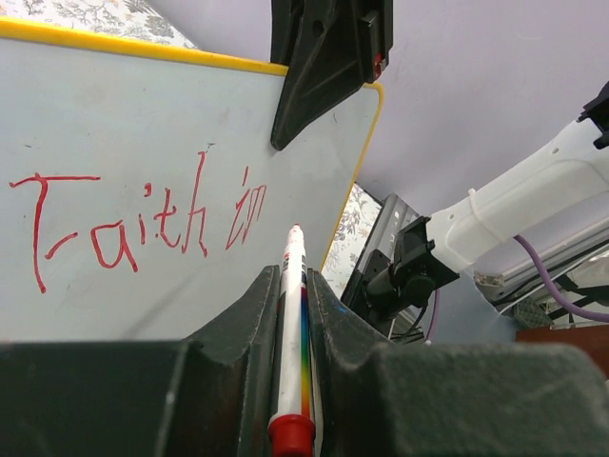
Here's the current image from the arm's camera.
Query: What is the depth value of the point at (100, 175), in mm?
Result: roughly 180 mm
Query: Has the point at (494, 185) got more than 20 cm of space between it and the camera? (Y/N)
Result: Y
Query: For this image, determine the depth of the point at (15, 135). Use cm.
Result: roughly 14.5 cm
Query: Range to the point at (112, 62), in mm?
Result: roughly 160 mm
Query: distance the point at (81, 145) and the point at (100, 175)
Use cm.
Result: roughly 1.8 cm
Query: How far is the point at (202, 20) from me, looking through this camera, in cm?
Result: roughly 72.3 cm
